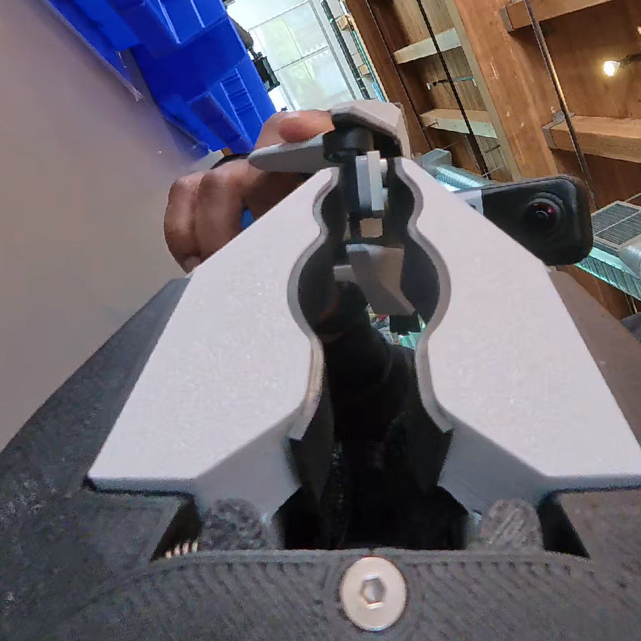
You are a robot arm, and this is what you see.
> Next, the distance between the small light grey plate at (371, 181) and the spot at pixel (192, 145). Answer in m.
From the small light grey plate at (371, 181) to the spot at pixel (192, 145) it is 0.539 metres.
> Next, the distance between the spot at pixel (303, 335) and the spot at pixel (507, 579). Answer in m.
From the spot at pixel (303, 335) to the spot at pixel (507, 579) it is 0.043 metres.
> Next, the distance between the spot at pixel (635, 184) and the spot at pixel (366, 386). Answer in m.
From the spot at pixel (635, 184) to the spot at pixel (366, 386) it is 4.866 metres.
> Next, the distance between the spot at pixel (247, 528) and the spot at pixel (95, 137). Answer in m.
From the spot at pixel (247, 528) to the spot at pixel (95, 137) it is 0.332 metres.
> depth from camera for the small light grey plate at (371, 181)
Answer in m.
The small light grey plate at (371, 181) appears at a camera distance of 0.135 metres.
